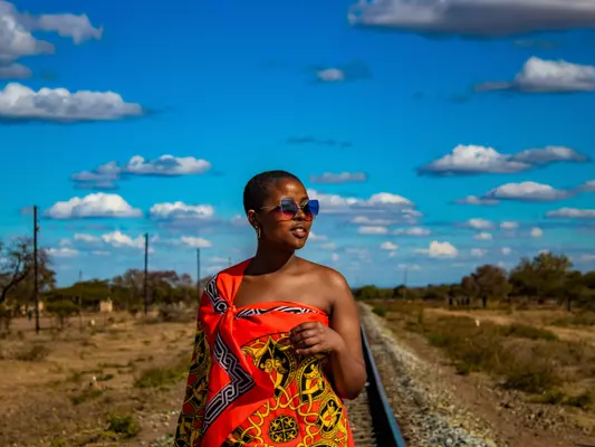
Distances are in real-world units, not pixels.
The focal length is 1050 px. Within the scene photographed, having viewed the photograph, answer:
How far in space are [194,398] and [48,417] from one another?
12.9 meters

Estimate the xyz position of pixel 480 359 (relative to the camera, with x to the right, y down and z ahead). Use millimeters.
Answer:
(4166, 3087, 23920)

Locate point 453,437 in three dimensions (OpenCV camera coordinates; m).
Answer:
(1.61, 2.20, 10.81)

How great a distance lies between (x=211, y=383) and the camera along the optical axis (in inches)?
137

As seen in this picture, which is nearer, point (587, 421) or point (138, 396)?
point (587, 421)

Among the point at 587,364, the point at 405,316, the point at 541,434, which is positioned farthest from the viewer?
the point at 405,316

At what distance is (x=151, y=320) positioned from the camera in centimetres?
6029

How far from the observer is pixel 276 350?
11.1 ft

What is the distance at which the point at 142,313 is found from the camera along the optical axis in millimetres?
77610

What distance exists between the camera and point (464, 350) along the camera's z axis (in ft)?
88.2

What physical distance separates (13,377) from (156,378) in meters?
6.06

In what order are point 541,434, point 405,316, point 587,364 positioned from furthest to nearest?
point 405,316 → point 587,364 → point 541,434

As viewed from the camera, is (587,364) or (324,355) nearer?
(324,355)

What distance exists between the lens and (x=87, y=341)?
38697 mm

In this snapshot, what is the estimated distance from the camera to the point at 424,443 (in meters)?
10.7

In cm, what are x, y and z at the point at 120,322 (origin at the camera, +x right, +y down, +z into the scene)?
(-1022, 569, 6037)

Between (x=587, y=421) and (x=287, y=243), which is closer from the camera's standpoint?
(x=287, y=243)

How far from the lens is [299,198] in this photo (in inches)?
140

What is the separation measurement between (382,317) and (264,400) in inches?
2197

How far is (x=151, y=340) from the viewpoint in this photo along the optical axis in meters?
40.6

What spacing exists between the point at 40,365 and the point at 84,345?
8384 mm

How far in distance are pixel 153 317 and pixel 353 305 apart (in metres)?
61.6

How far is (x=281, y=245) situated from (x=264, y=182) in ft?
0.74
